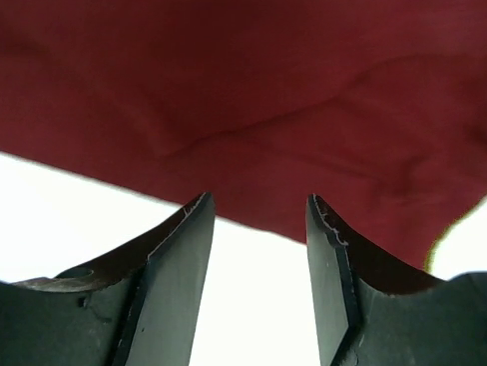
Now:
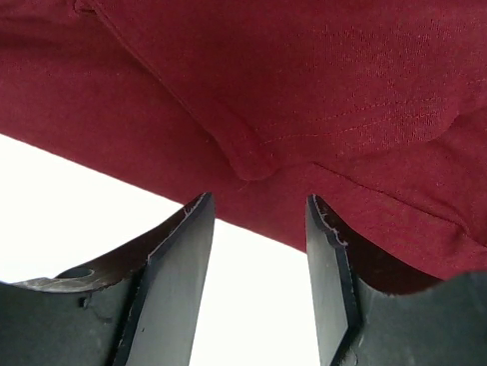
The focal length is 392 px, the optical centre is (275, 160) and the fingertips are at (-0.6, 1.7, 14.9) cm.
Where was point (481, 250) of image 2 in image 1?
[402, 201]
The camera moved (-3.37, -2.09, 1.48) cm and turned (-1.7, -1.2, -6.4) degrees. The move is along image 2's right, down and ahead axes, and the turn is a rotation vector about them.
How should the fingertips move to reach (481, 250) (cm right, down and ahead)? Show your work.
In image 1: (402, 201)
Lens distortion: small
Without the rotation = (402, 201) rotated by (1.7, 1.2, 6.4) degrees = (406, 204)
Shift in x = 406 − 481 = -75 px
Pixels from centre = 406 − 275 = 131 px
Depth = (focal length × move right − pixels from centre × move ahead) ÷ shift = (392 × (-3.37) − 131 × 1.48) ÷ (-75) = (-1321.04 − 193.88) ÷ (-75) = -1514.92 ÷ (-75) = 20.2 cm
Right of the camera ≈ 10.8 cm
Down from the camera ≈ 4.7 cm
From the fingertips = (right, down, depth) − fingertips = (10.8, 4.7, 20.2) − (-0.6, 1.7, 14.9) = (11.4, 3.0, 5.3) cm
Is that point where the fingertips would close? no
